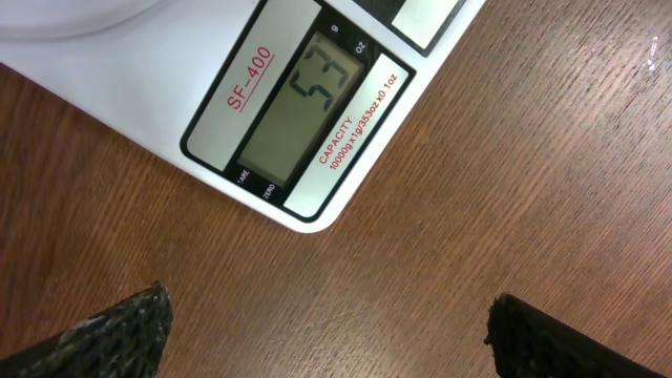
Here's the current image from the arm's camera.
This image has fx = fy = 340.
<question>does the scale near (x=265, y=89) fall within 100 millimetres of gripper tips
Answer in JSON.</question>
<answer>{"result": true}</answer>
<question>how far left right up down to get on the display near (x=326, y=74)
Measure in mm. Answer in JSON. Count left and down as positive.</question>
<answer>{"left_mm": 3, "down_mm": -57}</answer>
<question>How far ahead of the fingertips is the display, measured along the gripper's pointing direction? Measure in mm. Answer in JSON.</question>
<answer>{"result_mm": 51}</answer>
